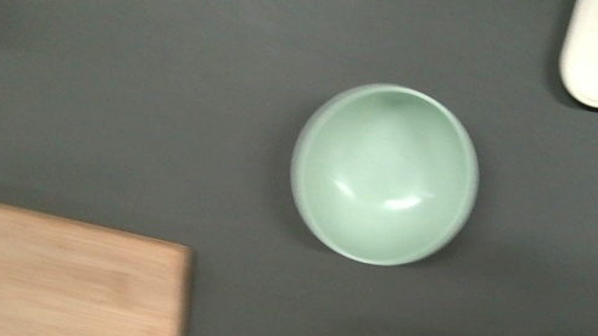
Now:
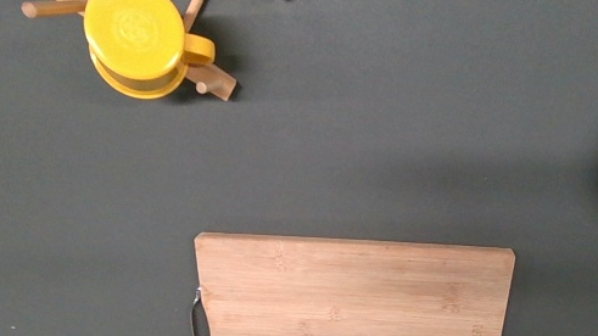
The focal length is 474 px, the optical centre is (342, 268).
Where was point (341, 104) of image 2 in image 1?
[0, 52]
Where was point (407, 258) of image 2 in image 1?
[70, 237]
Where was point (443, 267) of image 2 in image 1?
[109, 253]
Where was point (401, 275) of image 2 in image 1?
[65, 255]
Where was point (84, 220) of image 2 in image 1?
out of view
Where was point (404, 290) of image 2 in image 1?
[69, 273]
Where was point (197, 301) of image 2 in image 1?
out of view
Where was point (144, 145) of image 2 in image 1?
out of view
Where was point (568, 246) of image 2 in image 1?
[245, 252]
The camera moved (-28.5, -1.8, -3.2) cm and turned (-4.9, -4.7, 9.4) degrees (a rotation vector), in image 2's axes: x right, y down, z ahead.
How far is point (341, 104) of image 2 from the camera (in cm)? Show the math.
Same point in image 1: (0, 52)
Lens distortion: small
Corrected for the turn = (0, 52) rotated by (4.9, 4.7, -9.4) degrees = (12, 71)
Shift in x = 12 - 341 = -329 px
Pixels from centre = 12 - 342 = -330 px
Depth = (focal length · move right - pixels from centre · move ahead) / shift = (474 · (-28.5) - (-330) · (-3.2)) / (-329) = (-13509 - 1056) / (-329) = -14565 / (-329) = 44.3 cm
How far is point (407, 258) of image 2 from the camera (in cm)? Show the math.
Same point in image 1: (70, 237)
Lens distortion: small
Corrected for the turn = (70, 237) rotated by (4.9, 4.7, -9.4) degrees = (114, 239)
Shift in x = 114 - 407 = -293 px
Pixels from centre = 114 - 342 = -228 px
Depth = (focal length · move right - pixels from centre · move ahead) / shift = (474 · (-28.5) - (-228) · (-3.2)) / (-293) = (-13509 - 729.6) / (-293) = -14238.6 / (-293) = 48.6 cm
